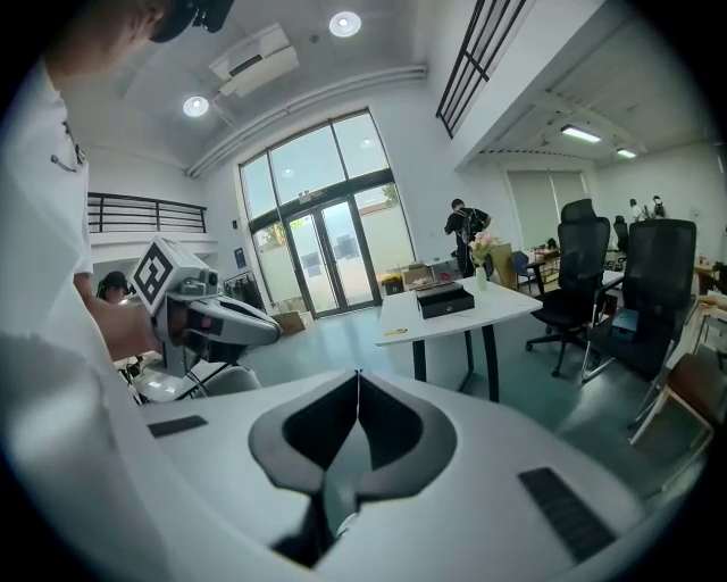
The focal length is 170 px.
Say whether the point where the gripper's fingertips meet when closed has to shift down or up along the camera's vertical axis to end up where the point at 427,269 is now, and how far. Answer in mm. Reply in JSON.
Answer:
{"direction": "up", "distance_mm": 333}

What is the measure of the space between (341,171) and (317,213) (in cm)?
106.6

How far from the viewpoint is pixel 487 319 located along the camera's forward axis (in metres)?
0.54

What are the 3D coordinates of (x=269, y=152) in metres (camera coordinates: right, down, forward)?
(-2.258, -3.302, 3.324)

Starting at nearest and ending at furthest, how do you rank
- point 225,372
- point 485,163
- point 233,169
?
point 225,372 → point 485,163 → point 233,169

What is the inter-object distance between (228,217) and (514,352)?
18.453ft

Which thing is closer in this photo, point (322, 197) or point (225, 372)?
point (225, 372)

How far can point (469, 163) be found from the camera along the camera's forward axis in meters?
2.70

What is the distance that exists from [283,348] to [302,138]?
4.65m

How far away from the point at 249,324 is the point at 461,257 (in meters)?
2.70

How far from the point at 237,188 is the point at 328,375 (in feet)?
16.85

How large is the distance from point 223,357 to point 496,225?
421.2 cm

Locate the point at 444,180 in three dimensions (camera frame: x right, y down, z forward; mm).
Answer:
(1649, -2079, 2863)

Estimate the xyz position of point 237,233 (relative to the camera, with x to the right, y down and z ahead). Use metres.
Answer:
(-2.942, -1.253, 3.504)

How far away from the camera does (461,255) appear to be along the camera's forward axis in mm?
2279

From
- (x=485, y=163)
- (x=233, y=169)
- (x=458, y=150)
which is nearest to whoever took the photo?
(x=458, y=150)

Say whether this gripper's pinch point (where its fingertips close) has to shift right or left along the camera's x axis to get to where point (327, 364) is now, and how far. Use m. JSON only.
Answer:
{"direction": "left", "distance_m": 0.403}

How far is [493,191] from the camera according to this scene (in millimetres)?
2751

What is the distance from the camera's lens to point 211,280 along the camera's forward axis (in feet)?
0.62

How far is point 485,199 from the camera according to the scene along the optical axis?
280.9cm

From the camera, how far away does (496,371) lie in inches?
27.98

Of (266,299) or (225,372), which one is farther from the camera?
(266,299)

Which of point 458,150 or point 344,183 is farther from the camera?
point 344,183

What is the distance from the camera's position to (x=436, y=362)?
4.841 ft

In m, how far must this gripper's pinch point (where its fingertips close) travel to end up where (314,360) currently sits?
2.33

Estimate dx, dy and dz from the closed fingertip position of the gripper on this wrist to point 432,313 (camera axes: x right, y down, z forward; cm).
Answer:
(32.0, 6.7, 60.9)

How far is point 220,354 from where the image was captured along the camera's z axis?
181mm
